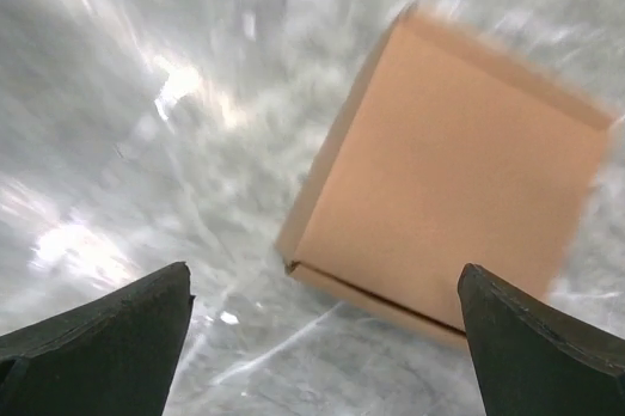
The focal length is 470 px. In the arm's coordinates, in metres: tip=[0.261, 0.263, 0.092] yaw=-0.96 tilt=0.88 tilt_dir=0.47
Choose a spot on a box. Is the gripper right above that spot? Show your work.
Box: pixel (458, 159)
Spot straight below the gripper: (316, 266)
Gap right in the picture ≈ 0.055 m
Gap up in the picture ≈ 0.041 m
Picture right, in the arm's axes = (cos(yaw), sin(yaw)) = (cos(-0.96), sin(-0.96)) = (0.574, -0.819)
Picture up, in the arm's axes = (-sin(yaw), cos(yaw)) = (0.819, 0.574)
Move = gap right × picture right + gap up × picture up = 0.055 × (0.574, -0.819) + 0.041 × (0.819, 0.574) = (0.065, -0.022) m
Goal = tip + move = (0.261, 0.263) + (0.065, -0.022) = (0.326, 0.241) m
Length of the move = √(0.065² + (-0.022)²) = 0.069 m
Lined up (within 0.02 m)? 0.069 ≥ 0.02, so no
